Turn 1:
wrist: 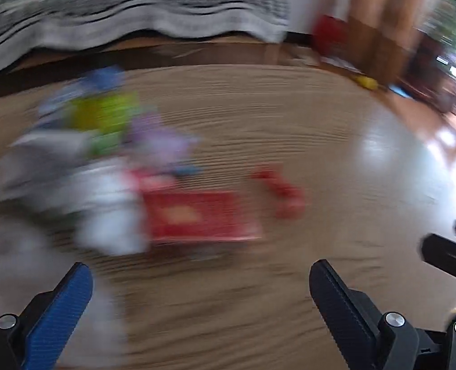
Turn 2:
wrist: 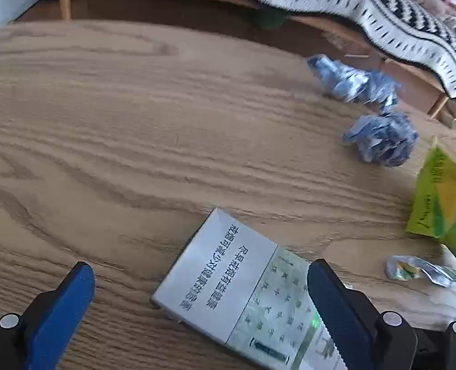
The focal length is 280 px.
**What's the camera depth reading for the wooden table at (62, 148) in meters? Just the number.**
0.144

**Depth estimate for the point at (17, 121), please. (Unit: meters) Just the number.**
0.146

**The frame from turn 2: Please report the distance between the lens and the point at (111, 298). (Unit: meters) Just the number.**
0.111

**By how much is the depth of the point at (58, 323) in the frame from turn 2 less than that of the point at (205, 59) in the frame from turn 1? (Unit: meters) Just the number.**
1.462

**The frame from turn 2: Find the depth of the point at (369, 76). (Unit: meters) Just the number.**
0.213

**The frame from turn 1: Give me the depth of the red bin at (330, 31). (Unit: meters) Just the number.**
1.962

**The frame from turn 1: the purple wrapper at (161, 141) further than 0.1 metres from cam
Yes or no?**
Yes.

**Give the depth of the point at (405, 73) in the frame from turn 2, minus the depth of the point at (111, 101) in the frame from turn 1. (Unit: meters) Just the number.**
1.114

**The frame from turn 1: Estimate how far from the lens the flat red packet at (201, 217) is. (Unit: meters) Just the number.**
0.221

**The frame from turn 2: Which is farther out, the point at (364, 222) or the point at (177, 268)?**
point at (364, 222)

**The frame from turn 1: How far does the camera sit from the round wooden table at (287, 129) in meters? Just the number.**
0.377

